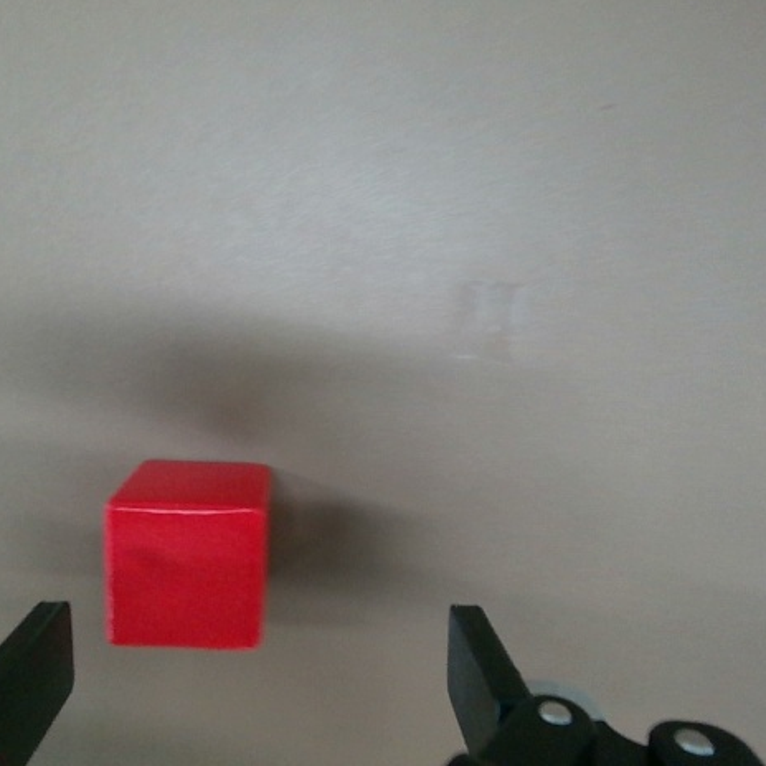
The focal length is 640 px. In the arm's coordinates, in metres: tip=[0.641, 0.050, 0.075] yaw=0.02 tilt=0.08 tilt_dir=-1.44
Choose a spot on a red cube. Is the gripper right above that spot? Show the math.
Red cube: pixel (189, 552)
Spot straight below the gripper: (265, 583)
Error right in the image ≈ -0.022 m
Error up in the image ≈ 0.010 m
Image right, in the arm's axes = (cos(yaw), sin(yaw)) = (cos(0.02), sin(0.02)) = (1.000, 0.020)
Image up, in the arm's axes = (-sin(yaw), cos(yaw)) = (-0.020, 1.000)
Move = error right × image right + error up × image up = -0.022 × (1.000, 0.020) + 0.010 × (-0.020, 1.000) = (-0.022, 0.010) m
Target = tip + move = (0.641, 0.050) + (-0.022, 0.010) = (0.619, 0.060) m
Length of the move = √((-0.022)² + 0.010²) = 0.024 m
Lined up (within 0.02 m)? 0.024 ≥ 0.02, so no
